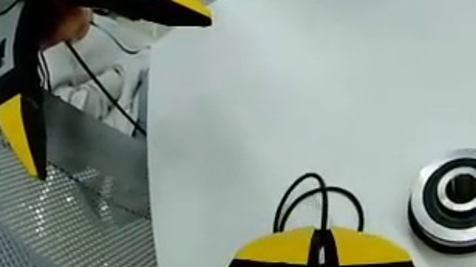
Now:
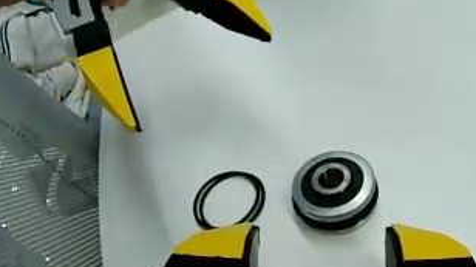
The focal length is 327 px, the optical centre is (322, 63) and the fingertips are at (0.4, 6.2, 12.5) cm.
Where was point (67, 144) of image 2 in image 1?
[109, 163]
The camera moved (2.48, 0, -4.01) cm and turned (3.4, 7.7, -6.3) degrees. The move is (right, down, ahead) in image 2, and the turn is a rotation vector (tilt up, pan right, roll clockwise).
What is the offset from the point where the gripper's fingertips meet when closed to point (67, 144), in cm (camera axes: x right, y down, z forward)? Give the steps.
Same point in image 1: (109, 163)
Lens distortion: too large to triangulate
Estimated depth: about 22.7 cm
Right of the camera: about -23.5 cm
Down from the camera: about 7.4 cm
From the fingertips = (right, down, depth) - fingertips = (-23.5, 7.4, 22.7) - (0.4, 6.2, 12.5) = (-23.9, 1.2, 10.2) cm
Would the fingertips close on that exact spot? no
